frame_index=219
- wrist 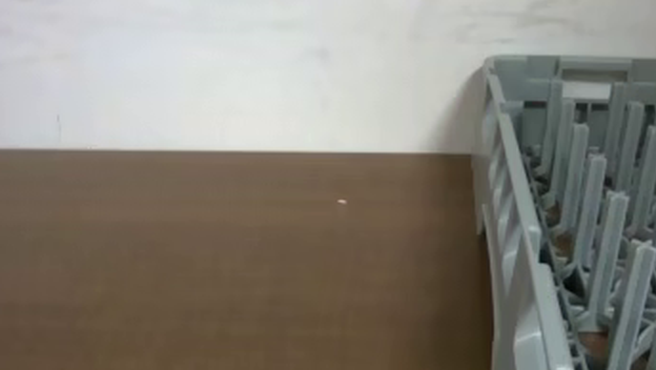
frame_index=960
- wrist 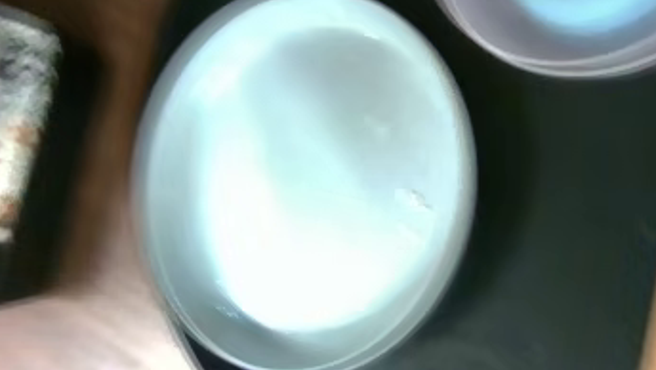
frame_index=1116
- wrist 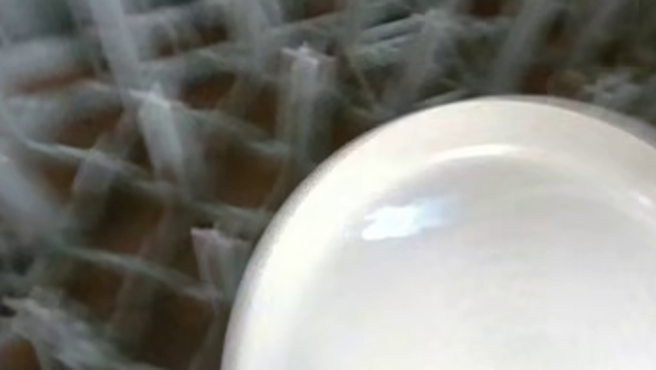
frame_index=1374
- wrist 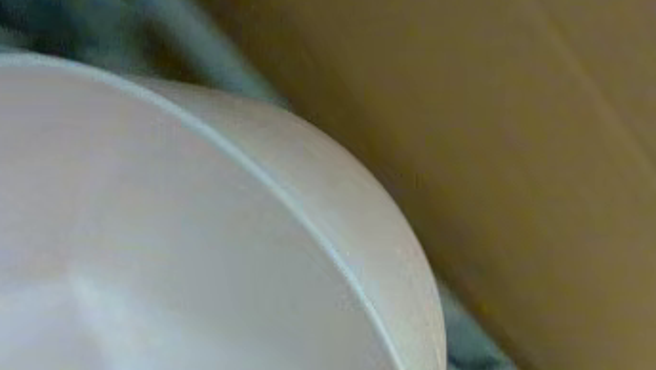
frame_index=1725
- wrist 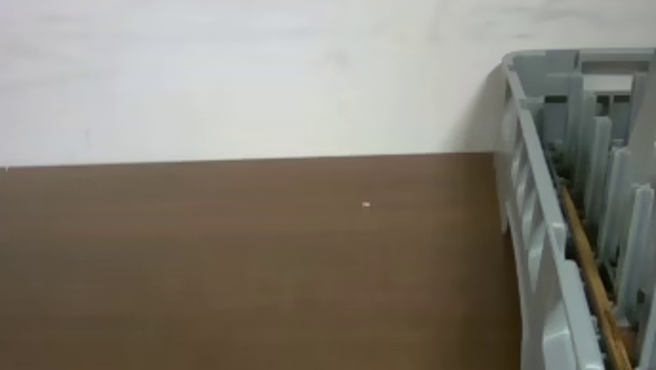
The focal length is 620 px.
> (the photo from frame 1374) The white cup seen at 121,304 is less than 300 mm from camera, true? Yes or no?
Yes
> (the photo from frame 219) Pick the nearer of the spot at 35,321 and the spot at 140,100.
The spot at 35,321
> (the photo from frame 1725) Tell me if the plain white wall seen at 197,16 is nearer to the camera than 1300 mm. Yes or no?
Yes
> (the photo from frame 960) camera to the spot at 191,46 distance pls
353 mm
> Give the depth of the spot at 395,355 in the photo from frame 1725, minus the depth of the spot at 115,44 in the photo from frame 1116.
54 mm
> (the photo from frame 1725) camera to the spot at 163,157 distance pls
673 mm
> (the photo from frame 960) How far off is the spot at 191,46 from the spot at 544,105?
193 mm
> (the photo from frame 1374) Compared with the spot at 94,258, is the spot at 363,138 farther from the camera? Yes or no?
Yes
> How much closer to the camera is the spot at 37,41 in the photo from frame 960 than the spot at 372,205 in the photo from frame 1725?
78 mm
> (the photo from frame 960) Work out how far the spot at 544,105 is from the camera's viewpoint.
265 mm
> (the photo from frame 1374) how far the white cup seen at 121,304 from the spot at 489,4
143 mm
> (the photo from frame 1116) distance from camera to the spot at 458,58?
328 mm
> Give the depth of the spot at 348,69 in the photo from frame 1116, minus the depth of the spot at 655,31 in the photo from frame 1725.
-216 mm
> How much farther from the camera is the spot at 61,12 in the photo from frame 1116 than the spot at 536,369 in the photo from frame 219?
71 mm
